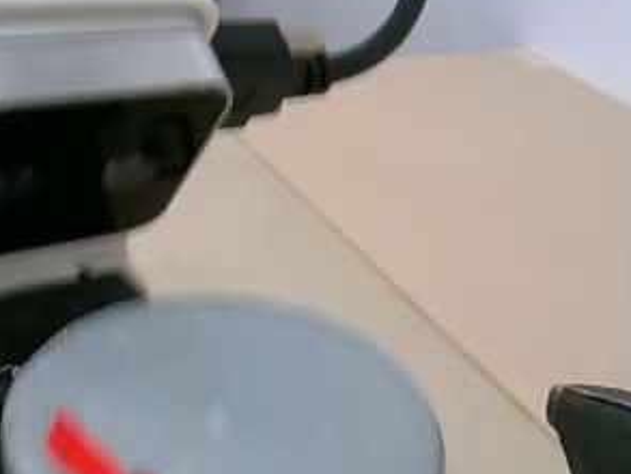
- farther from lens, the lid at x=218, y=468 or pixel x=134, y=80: pixel x=134, y=80
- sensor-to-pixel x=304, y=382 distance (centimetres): 9.3
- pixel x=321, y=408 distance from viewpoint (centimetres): 9.0
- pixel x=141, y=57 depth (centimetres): 11.3
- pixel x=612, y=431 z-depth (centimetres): 9.0
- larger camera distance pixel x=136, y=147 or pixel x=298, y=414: pixel x=136, y=147
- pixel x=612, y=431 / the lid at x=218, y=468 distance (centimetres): 4.1
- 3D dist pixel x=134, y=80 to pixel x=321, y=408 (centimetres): 5.0
